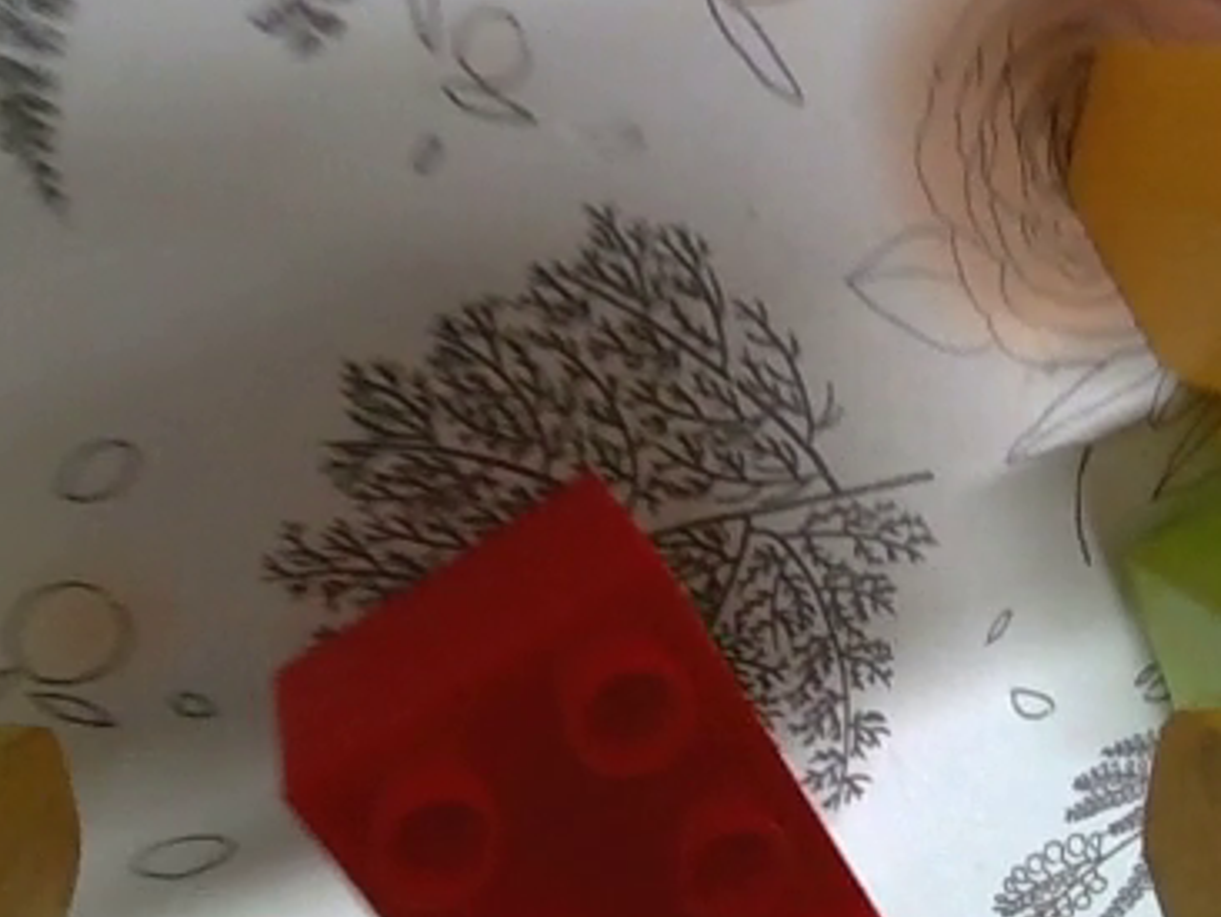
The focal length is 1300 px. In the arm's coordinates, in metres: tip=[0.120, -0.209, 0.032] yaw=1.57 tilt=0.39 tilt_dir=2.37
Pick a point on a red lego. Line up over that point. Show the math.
Red lego: pixel (532, 758)
Where the gripper would land: (610, 777)
Error right in the picture ≈ -0.005 m
Error up in the picture ≈ 0.001 m
Picture right, in the arm's axes = (cos(yaw), sin(yaw)) = (cos(1.57), sin(1.57)) = (0.001, 1.000)
Picture up, in the arm's axes = (-sin(yaw), cos(yaw)) = (-1.000, 0.001)
Move = error right × picture right + error up × picture up = -0.005 × (0.001, 1.000) + 0.001 × (-1.000, 0.001) = (-0.001, -0.005) m
Target = tip + move = (0.120, -0.209) + (-0.001, -0.005) = (0.119, -0.214) m
Length of the move = √((-0.001)² + (-0.005)²) = 0.005 m
Lined up before the move (within 0.02 m)? 0.005 < 0.02, so yes
